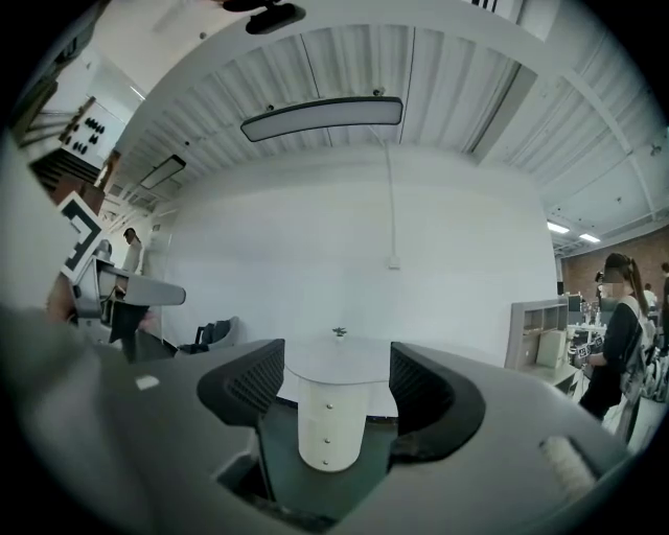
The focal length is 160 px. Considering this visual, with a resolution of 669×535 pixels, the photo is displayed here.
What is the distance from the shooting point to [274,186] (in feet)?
4.721

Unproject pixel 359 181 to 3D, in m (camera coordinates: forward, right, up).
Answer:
(1.298, 0.187, 0.743)

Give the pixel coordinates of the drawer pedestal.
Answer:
(329,426)

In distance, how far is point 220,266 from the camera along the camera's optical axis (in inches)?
54.68

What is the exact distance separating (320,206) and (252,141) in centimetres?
79.7

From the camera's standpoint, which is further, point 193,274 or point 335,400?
point 193,274

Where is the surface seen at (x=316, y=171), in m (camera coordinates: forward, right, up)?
(1.389, -0.211, 0.900)

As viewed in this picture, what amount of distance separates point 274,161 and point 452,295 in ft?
7.066

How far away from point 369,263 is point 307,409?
0.976 meters

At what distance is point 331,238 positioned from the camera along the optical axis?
1242mm

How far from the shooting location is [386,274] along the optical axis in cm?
113.0

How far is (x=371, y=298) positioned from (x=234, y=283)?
123.6cm

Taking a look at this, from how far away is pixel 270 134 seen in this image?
938 mm

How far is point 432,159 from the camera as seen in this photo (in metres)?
1.234

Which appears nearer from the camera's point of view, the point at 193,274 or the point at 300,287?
the point at 300,287

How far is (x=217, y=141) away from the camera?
1.218 m

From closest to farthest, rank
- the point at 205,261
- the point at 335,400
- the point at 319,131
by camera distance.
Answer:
1. the point at 335,400
2. the point at 319,131
3. the point at 205,261

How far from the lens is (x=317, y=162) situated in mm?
1410
